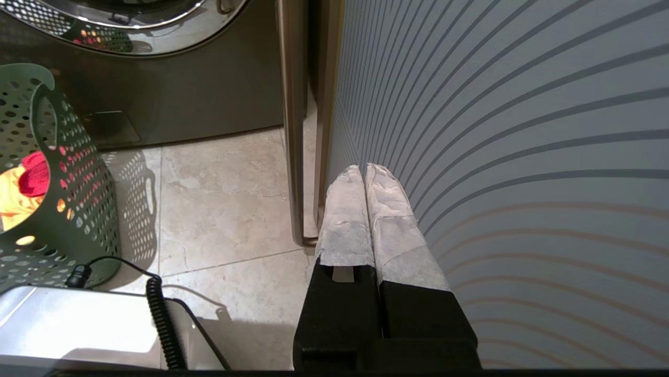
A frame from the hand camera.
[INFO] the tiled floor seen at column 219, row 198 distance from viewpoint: 852 millimetres
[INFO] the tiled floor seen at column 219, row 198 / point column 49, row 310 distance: 429 millimetres
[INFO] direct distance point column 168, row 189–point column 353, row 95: 662 millimetres
